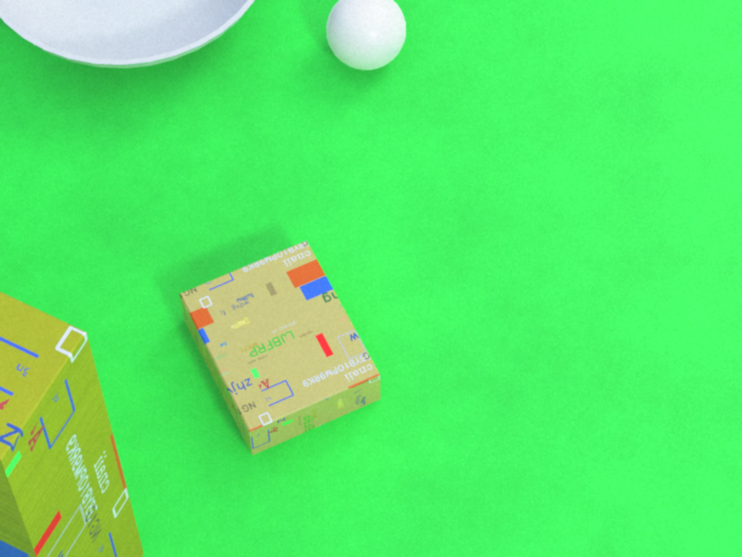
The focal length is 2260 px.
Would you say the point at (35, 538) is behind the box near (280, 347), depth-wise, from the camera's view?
no
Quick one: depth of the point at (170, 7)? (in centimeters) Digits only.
124.4
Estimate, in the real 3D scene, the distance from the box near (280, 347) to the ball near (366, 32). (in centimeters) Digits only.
18.7
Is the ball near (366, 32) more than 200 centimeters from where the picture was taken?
no
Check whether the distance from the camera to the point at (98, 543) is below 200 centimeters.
yes
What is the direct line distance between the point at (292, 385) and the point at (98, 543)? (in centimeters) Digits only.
13.6
